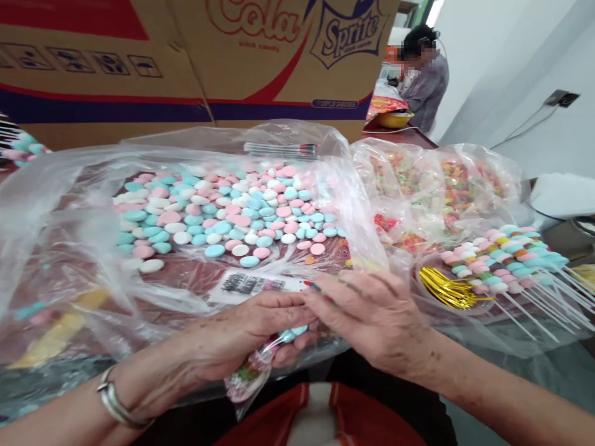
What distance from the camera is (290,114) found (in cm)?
51.5

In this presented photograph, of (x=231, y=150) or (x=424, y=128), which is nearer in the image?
(x=231, y=150)

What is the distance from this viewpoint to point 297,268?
32.2 cm

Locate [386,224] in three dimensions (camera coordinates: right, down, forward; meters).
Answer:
(0.160, 0.003, 0.326)

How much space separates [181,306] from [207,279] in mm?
48

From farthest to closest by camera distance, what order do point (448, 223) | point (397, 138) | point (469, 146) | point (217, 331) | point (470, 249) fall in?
point (397, 138) > point (469, 146) > point (448, 223) > point (470, 249) > point (217, 331)

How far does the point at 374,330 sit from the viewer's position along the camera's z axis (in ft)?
0.492

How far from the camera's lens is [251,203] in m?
0.362

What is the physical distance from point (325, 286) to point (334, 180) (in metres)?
0.255

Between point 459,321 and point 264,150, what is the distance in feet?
1.718

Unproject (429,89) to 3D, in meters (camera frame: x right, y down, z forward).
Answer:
(0.886, -1.219, 1.145)

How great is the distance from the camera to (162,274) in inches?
13.27

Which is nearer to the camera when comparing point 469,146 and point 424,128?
point 469,146

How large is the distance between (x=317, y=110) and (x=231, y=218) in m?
0.432

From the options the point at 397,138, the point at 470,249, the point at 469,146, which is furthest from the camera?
the point at 397,138

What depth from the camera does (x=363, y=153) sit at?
1.351 feet

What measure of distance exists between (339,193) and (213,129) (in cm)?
31.8

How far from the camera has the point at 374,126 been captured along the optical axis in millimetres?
870

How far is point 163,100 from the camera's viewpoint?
1.287 feet

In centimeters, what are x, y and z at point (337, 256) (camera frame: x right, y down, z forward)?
(7.2, 7.9, 34.1)

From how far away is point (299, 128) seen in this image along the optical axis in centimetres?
42.6

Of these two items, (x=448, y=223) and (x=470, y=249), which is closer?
(x=470, y=249)

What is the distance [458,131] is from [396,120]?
3.785 feet
